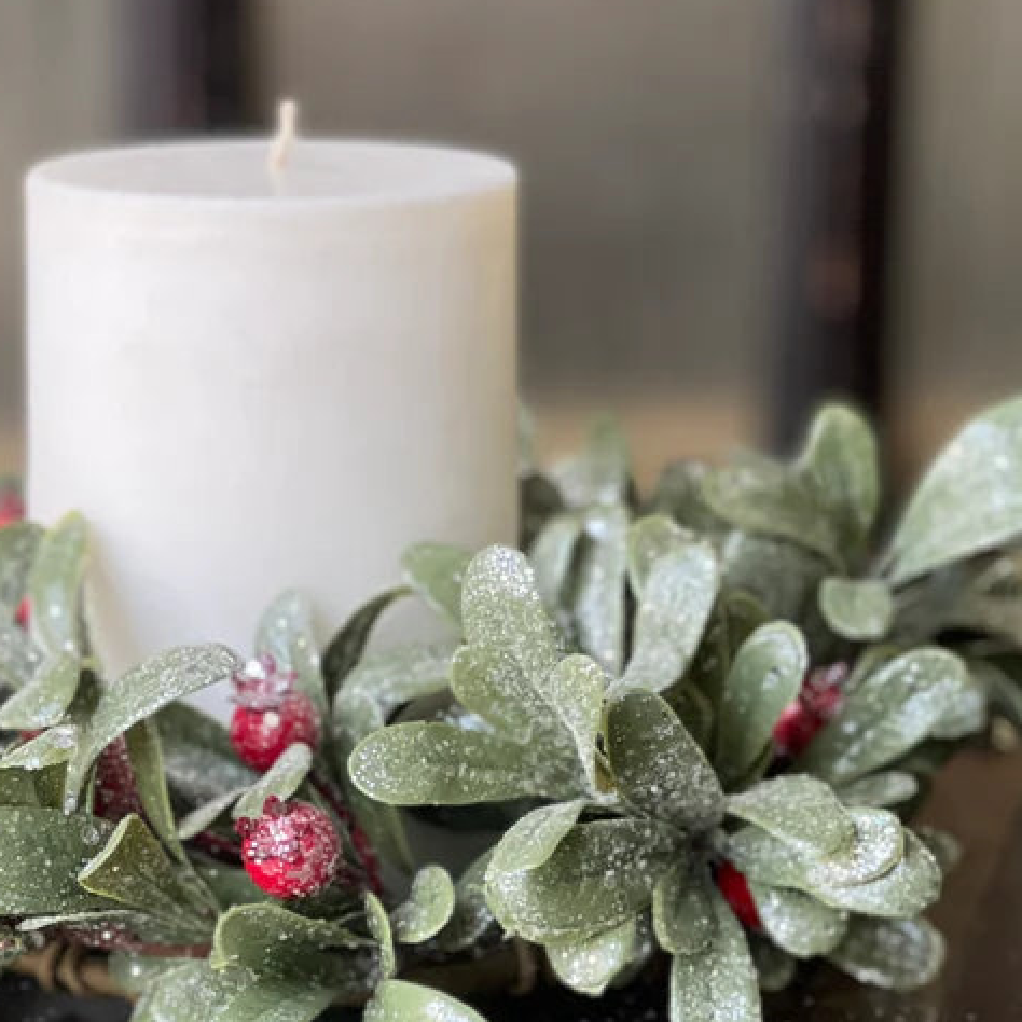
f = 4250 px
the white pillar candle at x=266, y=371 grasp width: 7.9 cm
